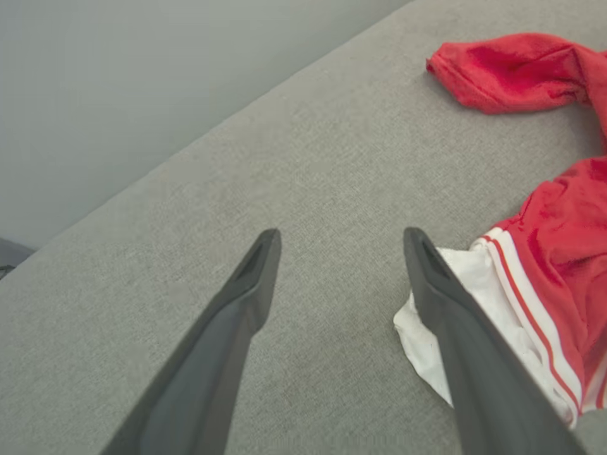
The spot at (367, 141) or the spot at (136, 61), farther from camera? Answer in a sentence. The spot at (136, 61) is deeper.
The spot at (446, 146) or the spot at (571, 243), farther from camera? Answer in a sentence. The spot at (446, 146) is deeper.
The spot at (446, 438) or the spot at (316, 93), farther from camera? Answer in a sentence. The spot at (316, 93) is deeper.
